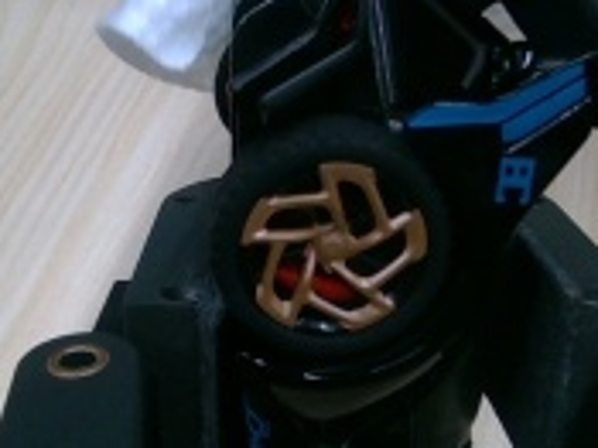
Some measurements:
Query: Estimate the distance from the camera to the black toy car at 384,203. Answer in cm. Number only.
Result: 8
Query: What's the front-to-back distance from the surface at 524,145 to the surface at 104,83, relative to the camera? Answer in cm. Number only.
Result: 19
Query: How far is the black toy car at 384,203 from the surface at 340,398? Answer in cm. Number only.
Result: 2
Query: The surface at 203,141 or the surface at 555,258: which one is nearer the camera?
Result: surface at 555,258
Query: How far back from the lens is the surface at 340,398? Answer in cm. Number only.
Result: 8
Query: i need the depth for the surface at 121,391
Answer in cm. Number only.
Result: 7
Query: Could you tell me how far apart the surface at 203,141 and the surface at 524,145 really are? Answer in cm. Number only.
Result: 18
